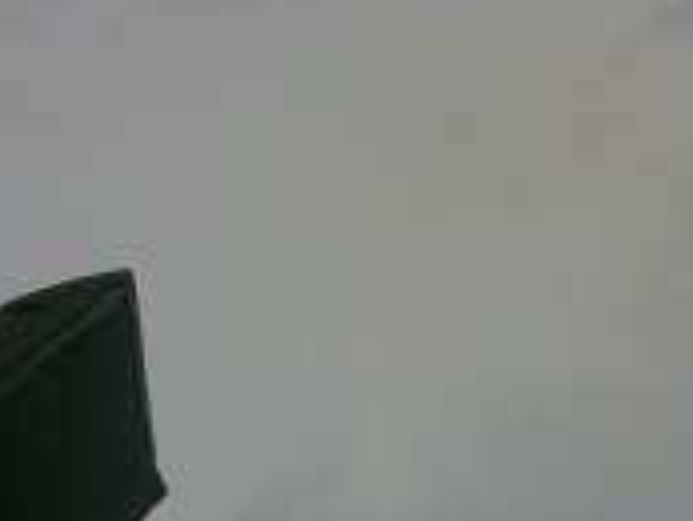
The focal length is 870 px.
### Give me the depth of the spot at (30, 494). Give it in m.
0.076 metres

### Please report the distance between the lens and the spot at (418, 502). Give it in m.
0.189 metres

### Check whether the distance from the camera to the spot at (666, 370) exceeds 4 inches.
Yes

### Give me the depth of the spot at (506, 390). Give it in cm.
20.9 centimetres

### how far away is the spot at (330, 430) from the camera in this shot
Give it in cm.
20.8 centimetres

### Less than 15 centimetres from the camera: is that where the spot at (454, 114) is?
No

